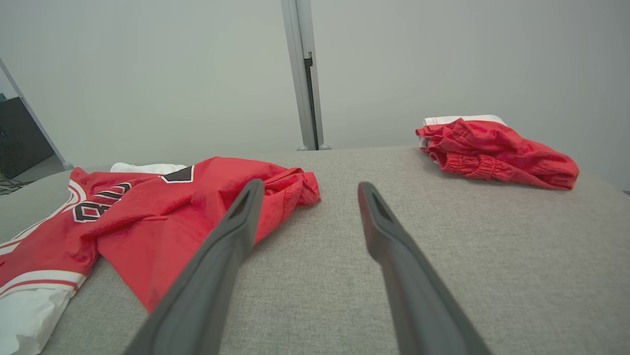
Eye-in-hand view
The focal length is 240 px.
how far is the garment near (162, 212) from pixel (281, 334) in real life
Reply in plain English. They're about 18.8cm apart.
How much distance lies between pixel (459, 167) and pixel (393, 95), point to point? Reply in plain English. 39.0cm or so.
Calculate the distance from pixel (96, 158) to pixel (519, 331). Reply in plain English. Approximately 119.8cm.
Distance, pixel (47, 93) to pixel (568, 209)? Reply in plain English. Straight line: 129.1cm.
